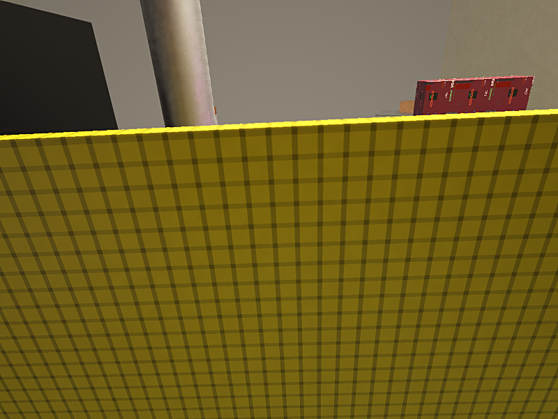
camera proximity the point at [181, 49] vs the point at [411, 110]: the point at [181, 49]
camera proximity the point at [92, 378] vs the point at [440, 105]: the point at [92, 378]
camera proximity the point at [191, 72] vs the point at [475, 105]: the point at [191, 72]
